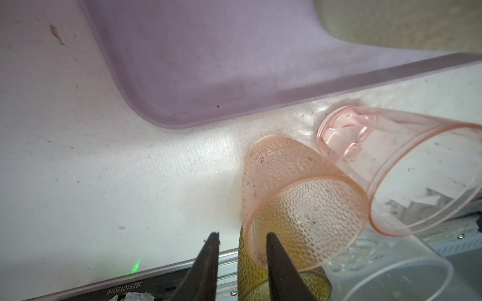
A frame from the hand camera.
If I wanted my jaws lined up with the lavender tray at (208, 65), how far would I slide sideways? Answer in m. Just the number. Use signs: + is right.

-0.022

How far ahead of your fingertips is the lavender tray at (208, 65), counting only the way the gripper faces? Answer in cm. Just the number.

7.3

